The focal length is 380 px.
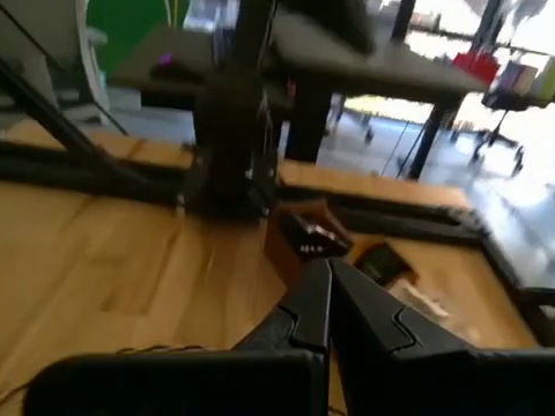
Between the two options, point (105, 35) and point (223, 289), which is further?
point (105, 35)

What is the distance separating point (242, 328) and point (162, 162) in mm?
335

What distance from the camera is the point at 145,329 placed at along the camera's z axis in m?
0.336

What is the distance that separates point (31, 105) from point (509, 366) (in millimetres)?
508

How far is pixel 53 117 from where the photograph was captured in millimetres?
438

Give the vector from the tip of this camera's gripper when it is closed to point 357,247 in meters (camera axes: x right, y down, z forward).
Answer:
(0.065, 0.022, 0.270)

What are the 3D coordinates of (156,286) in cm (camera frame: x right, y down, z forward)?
(-12.0, 7.8, 38.1)

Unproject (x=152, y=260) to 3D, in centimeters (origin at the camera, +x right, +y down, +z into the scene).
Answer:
(-13.4, 5.7, 41.0)

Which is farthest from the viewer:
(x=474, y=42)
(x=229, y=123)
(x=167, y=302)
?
(x=474, y=42)

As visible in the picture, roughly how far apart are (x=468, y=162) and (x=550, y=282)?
144.3 cm

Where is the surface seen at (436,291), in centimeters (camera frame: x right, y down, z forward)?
(18.8, 9.9, 43.4)

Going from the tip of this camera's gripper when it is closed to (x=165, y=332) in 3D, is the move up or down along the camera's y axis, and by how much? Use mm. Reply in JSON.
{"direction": "down", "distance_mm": 91}

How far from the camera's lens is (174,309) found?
0.361 meters

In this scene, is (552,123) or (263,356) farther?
(552,123)

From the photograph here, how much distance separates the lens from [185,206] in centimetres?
47.7

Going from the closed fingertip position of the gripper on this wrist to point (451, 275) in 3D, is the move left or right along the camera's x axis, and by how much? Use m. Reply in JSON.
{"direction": "right", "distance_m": 0.204}

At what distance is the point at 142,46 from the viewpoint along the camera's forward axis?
874mm

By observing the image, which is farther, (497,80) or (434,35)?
(434,35)

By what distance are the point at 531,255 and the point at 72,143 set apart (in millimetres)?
2345

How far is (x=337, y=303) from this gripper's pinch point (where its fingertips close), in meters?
0.024

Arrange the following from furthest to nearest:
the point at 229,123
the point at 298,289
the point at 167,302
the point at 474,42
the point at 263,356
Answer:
the point at 474,42, the point at 229,123, the point at 167,302, the point at 298,289, the point at 263,356

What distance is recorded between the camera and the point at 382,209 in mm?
555

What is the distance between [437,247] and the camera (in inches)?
20.12

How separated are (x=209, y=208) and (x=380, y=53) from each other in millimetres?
671

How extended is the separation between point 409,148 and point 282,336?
3135 mm

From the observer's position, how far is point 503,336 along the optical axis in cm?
38.8

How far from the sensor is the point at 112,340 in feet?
1.062
